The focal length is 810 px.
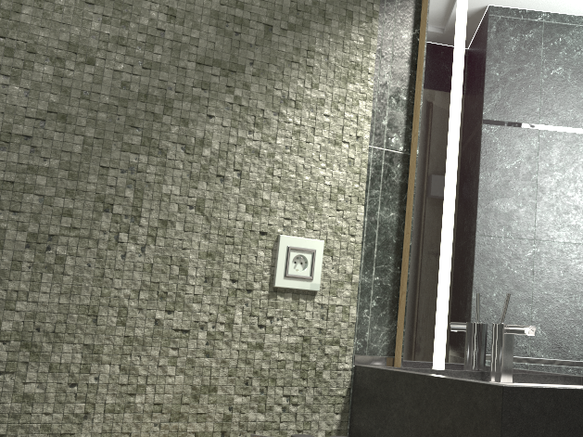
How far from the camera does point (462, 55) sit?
2289mm

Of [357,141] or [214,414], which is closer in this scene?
[214,414]

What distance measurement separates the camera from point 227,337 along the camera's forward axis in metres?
2.00

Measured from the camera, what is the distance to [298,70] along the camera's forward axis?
212 cm

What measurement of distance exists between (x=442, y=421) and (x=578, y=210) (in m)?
1.01

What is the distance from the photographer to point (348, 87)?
2.18 m

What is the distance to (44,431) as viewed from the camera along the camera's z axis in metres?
1.82

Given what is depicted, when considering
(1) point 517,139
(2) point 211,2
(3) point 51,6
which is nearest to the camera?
(3) point 51,6

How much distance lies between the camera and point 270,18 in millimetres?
2103

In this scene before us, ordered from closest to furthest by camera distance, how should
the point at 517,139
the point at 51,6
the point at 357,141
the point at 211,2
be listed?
1. the point at 51,6
2. the point at 211,2
3. the point at 357,141
4. the point at 517,139

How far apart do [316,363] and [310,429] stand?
16 cm

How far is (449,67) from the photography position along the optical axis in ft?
7.44

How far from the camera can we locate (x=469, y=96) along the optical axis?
90.1 inches

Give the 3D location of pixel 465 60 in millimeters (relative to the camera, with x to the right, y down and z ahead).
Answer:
(503, -458, 2294)

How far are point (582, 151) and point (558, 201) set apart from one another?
200 mm

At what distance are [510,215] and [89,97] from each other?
1.19 m

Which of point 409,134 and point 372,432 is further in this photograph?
point 409,134

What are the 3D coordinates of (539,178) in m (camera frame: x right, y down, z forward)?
(0.75, -0.12, 2.37)

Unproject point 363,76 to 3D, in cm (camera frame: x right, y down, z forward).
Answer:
(20, -39, 220)

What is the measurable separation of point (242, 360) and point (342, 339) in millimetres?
269

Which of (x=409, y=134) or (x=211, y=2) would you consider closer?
(x=211, y=2)

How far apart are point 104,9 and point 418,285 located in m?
1.04

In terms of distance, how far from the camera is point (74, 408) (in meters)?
1.85
